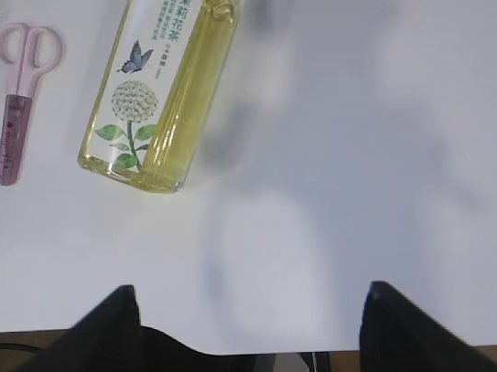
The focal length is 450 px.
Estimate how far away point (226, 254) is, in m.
0.33
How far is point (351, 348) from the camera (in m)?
0.31
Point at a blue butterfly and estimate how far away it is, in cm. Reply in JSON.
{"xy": [137, 59], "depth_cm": 26.9}
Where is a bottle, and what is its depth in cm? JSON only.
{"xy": [172, 43], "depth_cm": 26.6}
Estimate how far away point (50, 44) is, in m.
0.34
